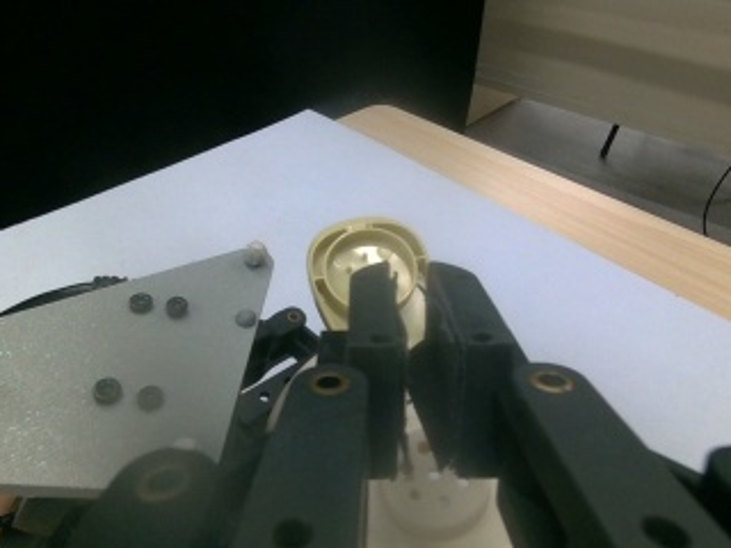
> Tell me the distance from the viewpoint to the surface at (681,437).
0.24m.
> What's the depth to the surface at (652,90)?
1.22m.
> Now determine: the surface at (686,58) or the surface at (567,83), which is farther from the camera?
The surface at (567,83).
> Which one is deeper in the image, the surface at (147,366) or the surface at (608,147)?
The surface at (608,147).
> Depth estimate for the surface at (492,44), please.
1.44m.
